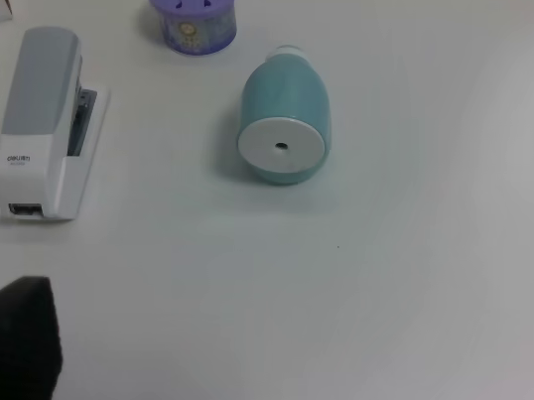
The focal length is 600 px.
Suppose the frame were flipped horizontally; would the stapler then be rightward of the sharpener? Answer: yes
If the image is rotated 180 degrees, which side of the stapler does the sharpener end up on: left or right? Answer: left
